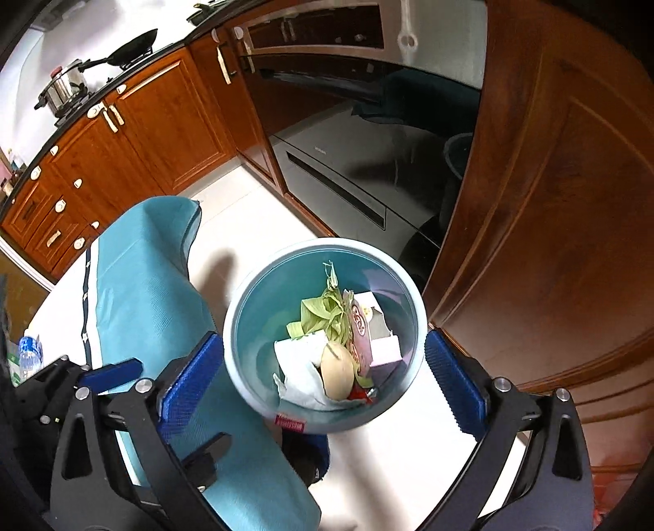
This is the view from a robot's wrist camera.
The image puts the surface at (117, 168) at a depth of 30 inches.
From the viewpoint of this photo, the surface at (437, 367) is 4 inches away.
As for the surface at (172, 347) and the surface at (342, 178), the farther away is the surface at (342, 178).
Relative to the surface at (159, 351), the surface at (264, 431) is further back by 2 inches.
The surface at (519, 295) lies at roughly 10 inches from the camera.
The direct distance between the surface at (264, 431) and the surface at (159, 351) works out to 6 inches.
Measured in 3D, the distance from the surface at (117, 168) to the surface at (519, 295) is 53 inches.
